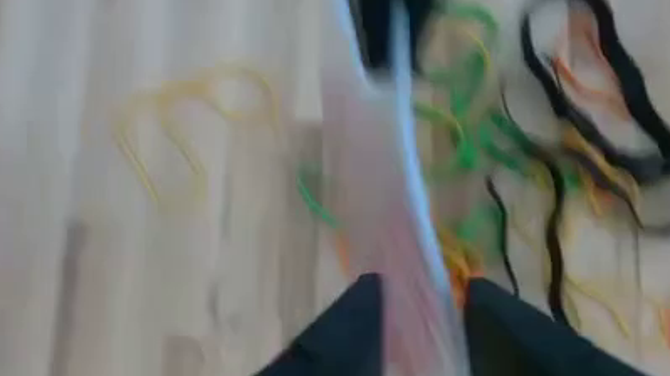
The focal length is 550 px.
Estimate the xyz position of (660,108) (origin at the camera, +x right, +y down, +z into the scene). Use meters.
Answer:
(0.215, -0.053, 0.343)

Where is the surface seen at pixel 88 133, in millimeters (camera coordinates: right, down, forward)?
(-150, -33, 346)

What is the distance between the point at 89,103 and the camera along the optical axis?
0.349 m

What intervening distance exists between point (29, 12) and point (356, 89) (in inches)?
8.30

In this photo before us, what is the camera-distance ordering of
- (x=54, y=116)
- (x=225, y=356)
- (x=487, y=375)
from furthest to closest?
(x=54, y=116) > (x=225, y=356) > (x=487, y=375)

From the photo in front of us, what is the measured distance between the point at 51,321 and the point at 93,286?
0.030 metres

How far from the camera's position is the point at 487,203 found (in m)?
0.332

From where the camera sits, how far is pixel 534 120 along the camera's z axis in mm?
342

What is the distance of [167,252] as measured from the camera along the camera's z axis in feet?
1.089

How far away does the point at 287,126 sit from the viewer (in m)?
0.345

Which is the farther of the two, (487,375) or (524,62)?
(524,62)

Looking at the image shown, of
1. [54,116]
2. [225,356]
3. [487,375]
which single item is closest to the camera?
[487,375]

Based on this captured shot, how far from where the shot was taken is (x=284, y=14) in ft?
1.176

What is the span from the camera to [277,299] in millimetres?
326

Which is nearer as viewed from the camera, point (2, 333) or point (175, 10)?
point (2, 333)

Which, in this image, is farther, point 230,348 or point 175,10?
point 175,10

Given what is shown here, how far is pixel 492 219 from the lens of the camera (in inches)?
13.00

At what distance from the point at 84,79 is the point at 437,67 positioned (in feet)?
0.724

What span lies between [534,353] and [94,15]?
36.4 cm

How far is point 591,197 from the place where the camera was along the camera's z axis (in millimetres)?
330

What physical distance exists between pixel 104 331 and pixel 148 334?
0.082 feet

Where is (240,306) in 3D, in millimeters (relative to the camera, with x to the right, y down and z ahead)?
(-55, 70, 325)
